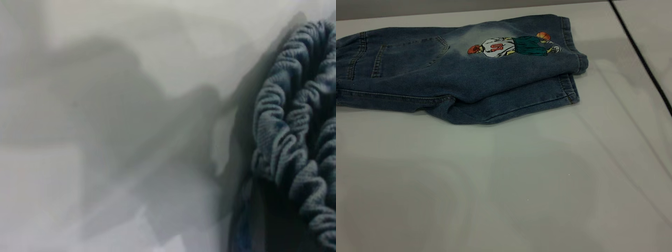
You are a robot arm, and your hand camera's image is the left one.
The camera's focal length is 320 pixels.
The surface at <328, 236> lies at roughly 10.0 cm from the camera.
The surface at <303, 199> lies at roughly 11.4 cm from the camera.
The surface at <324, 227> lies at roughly 10.2 cm from the camera.
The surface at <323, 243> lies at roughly 10.2 cm from the camera.
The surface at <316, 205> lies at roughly 10.8 cm from the camera.
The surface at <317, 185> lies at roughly 11.3 cm from the camera.
